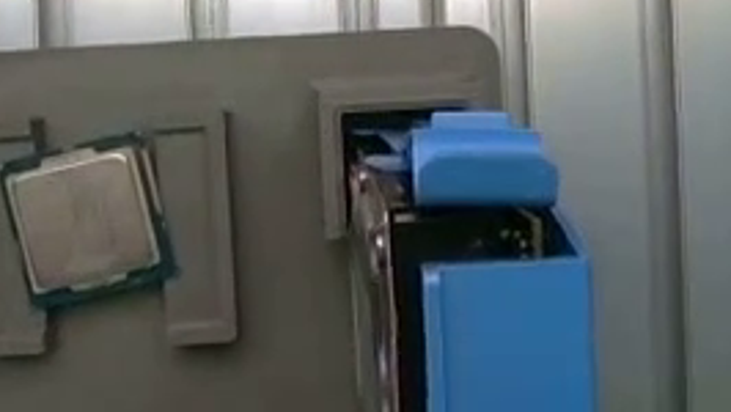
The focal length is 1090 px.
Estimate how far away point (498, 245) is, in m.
0.134
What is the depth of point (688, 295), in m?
0.291
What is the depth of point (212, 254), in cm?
27.0
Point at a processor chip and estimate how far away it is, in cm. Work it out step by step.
Location: (89, 221)
Endpoints: (73, 149), (101, 289)
Span in the image = sqrt((101 - 73)**2 + (289 - 149)**2) = 143 px
True span ~ 3.5 cm
Depth = focal length * true span / span in the image = 1090 * 3.5 / 143 = 26.7 cm
